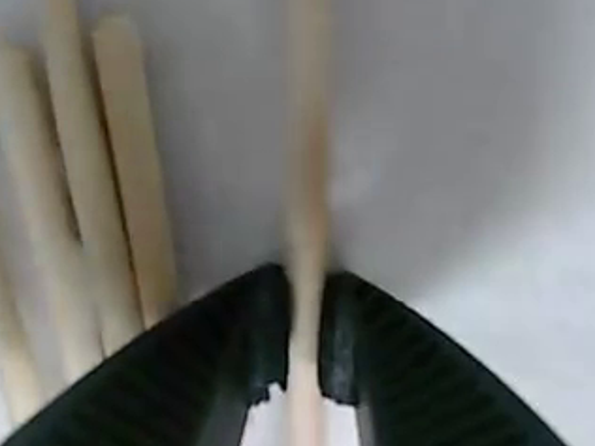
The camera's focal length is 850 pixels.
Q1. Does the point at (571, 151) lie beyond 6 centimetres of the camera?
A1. Yes

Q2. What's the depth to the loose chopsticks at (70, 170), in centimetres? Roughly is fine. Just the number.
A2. 13

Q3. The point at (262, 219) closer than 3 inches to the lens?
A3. No

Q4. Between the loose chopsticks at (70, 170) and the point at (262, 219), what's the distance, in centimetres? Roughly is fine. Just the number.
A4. 3

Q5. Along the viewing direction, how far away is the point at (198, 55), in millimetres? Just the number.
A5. 121

